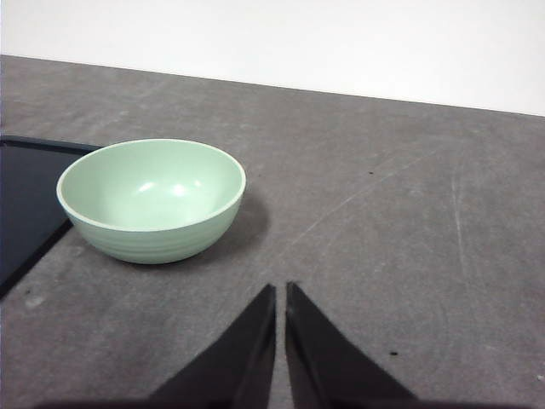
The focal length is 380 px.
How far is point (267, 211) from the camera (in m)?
0.37
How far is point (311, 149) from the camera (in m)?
0.49
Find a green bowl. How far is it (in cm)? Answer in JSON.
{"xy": [152, 198], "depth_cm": 35.8}
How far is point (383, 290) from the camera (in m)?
0.29
